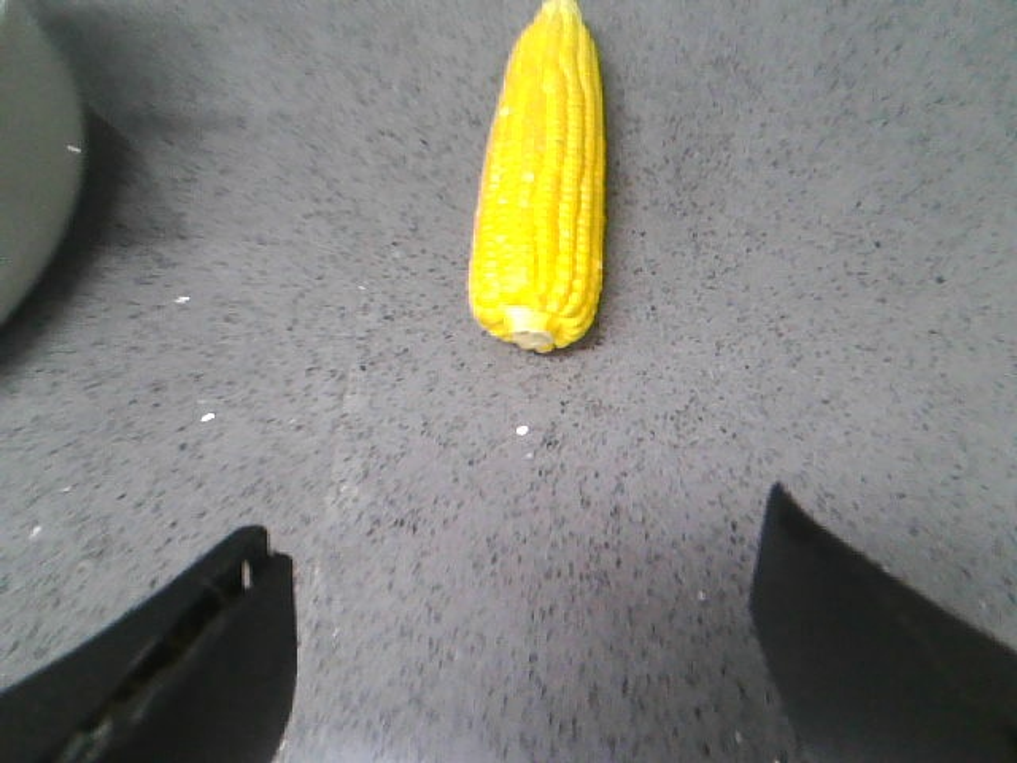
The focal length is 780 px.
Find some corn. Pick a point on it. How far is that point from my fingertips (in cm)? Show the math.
Where the fingertips would meet: at (523, 577), depth ≈ 11.7 cm
Corn: at (541, 182), depth ≈ 30.0 cm
Forward = object depth - fingertip depth = 30.0 - 11.7 = 18.3 cm
Right of the fingertips ≈ 1.1 cm
Down from the fingertips ≈ -10.1 cm
Straight-line distance = sqrt(forward^2 + right^2 + down^2) = sqrt(18.3^2 + 1.1^2 + (-10.1)^2) = 20.9 cm
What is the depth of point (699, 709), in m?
0.260
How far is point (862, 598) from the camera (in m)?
0.087
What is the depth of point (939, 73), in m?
0.364
